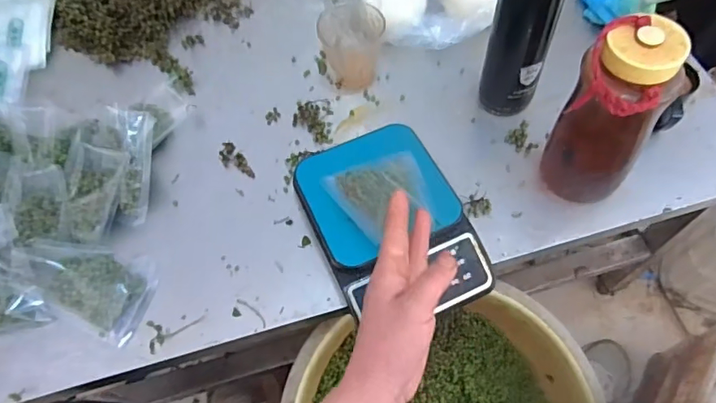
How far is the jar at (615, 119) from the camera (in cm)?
50.5
